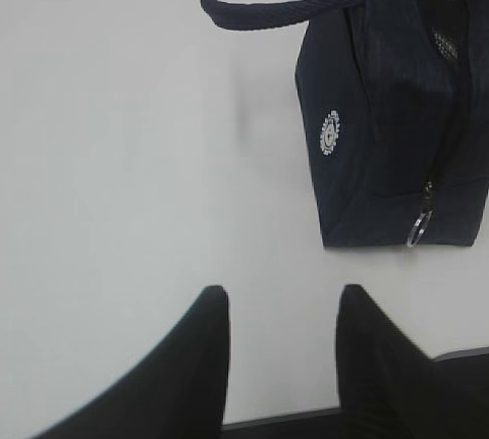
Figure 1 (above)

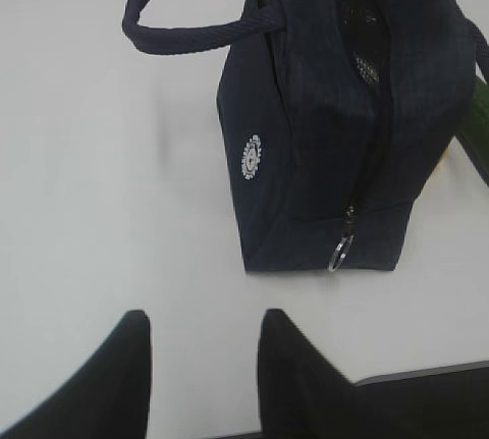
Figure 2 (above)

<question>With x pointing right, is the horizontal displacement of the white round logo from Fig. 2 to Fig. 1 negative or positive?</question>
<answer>Positive.</answer>
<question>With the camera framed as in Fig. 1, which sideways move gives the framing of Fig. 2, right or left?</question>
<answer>Right.</answer>
